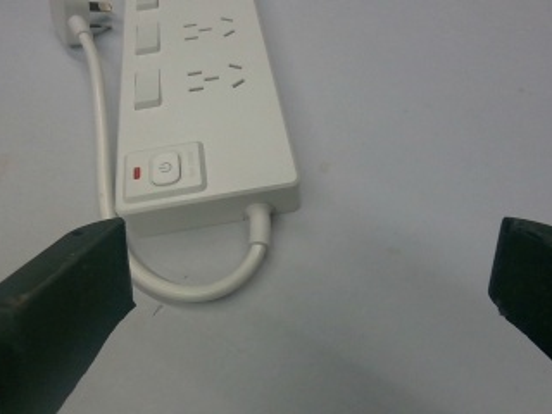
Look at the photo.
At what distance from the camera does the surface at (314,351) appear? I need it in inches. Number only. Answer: 6.3
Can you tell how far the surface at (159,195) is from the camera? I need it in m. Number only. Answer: 0.171
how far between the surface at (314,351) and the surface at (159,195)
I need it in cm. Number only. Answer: 9.7
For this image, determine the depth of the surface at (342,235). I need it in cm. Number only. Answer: 18.6
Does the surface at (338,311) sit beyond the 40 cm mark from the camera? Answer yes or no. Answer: No
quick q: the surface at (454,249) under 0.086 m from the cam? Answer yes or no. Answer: No
